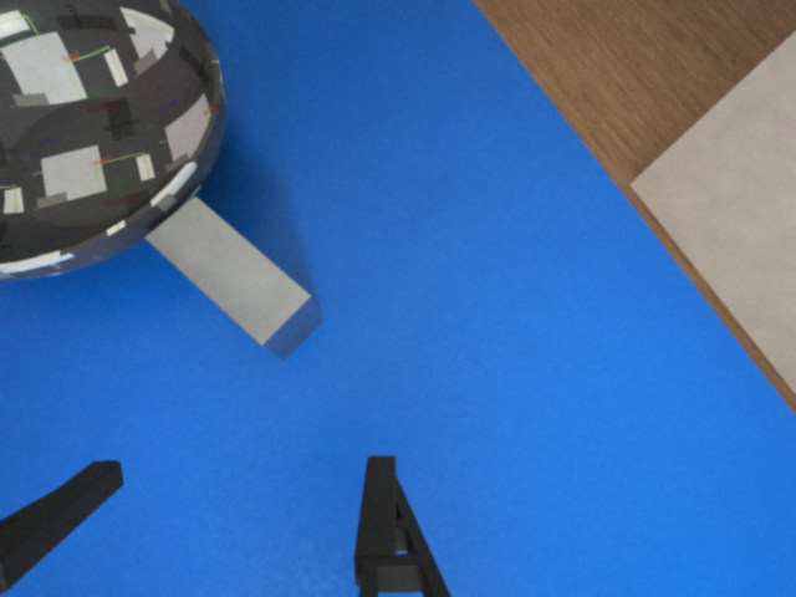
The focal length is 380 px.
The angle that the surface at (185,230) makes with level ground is 0°.
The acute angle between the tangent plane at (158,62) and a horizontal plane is 36°.
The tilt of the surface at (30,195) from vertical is 90°.
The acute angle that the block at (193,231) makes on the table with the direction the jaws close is 41°.
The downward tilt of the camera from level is 72°.
